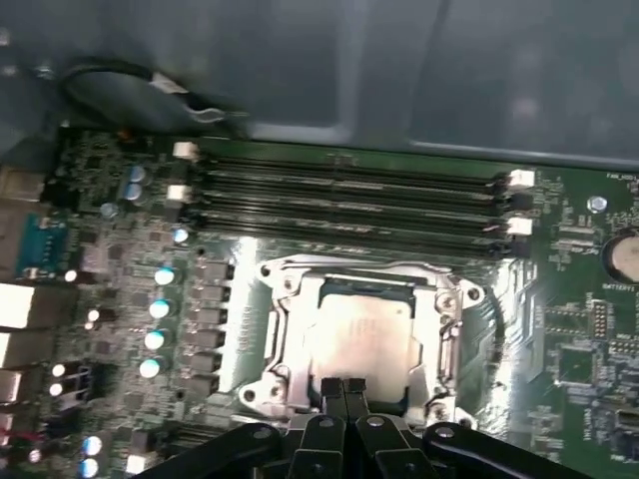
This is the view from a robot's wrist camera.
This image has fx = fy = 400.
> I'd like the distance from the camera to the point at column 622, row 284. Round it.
The camera is 17 cm from the point at column 622, row 284.
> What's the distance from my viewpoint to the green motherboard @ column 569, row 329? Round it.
Approximately 17 cm.
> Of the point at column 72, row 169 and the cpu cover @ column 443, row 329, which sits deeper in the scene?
The farther one is the point at column 72, row 169.
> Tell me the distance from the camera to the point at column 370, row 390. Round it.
17 cm, roughly.
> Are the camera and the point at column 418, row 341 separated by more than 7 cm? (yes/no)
Yes
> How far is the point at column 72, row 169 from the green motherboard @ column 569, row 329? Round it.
They're about 25 cm apart.
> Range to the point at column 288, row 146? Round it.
Its depth is about 19 cm.
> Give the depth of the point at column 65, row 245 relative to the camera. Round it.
It's about 19 cm away.
